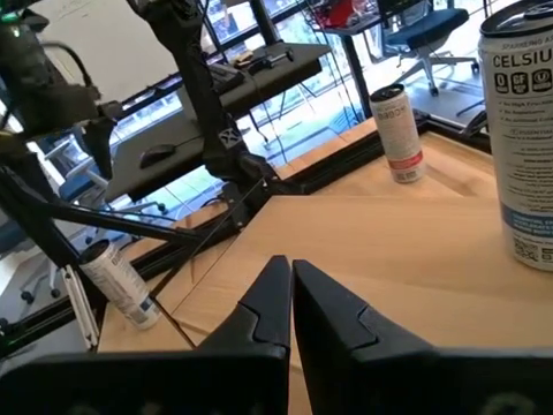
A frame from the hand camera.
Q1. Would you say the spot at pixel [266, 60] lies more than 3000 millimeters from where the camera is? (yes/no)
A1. no

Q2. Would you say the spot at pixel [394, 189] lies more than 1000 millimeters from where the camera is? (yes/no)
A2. no

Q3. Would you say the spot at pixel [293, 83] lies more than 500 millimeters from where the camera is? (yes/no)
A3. yes

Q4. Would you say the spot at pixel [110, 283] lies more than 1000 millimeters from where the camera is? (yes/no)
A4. no

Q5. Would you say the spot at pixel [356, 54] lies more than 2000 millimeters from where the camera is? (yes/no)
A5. yes

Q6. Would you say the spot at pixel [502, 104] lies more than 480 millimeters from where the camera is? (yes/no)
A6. no

